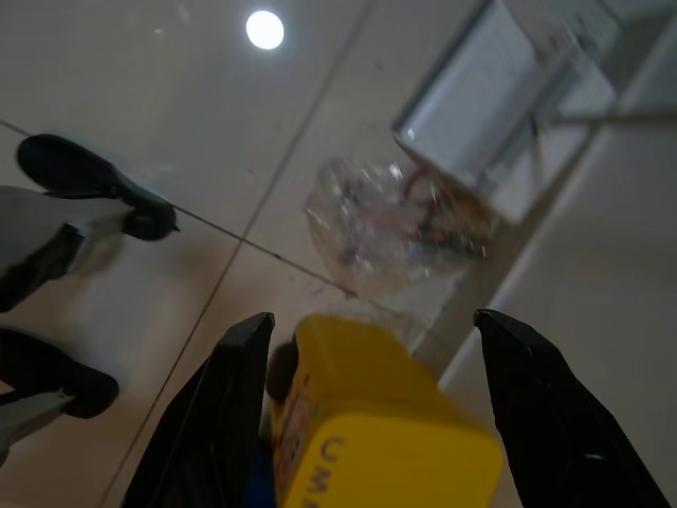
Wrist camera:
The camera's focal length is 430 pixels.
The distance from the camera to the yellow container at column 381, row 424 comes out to 44.5cm.
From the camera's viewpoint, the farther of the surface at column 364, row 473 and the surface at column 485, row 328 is the surface at column 364, row 473.
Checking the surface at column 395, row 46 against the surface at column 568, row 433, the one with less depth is the surface at column 568, row 433.
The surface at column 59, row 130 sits 54.6cm from the camera.
